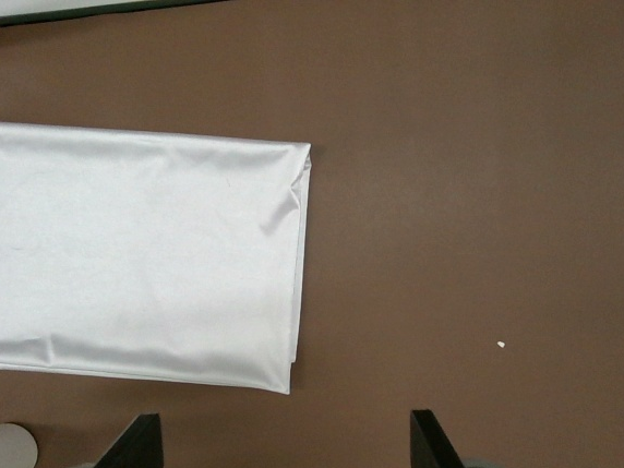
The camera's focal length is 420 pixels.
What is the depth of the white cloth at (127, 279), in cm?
59.2
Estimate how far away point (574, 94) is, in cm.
58.5
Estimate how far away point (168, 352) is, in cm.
59.7
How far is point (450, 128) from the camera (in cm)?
58.9
